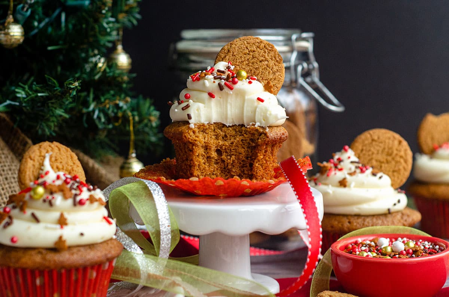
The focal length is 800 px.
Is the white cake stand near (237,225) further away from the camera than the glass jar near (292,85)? No.
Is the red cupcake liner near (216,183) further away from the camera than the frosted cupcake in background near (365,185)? No.
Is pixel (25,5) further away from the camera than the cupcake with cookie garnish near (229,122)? Yes.
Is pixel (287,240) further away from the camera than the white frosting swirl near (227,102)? Yes.
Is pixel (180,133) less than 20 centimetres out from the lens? No.
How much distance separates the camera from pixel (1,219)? 38.7 centimetres.
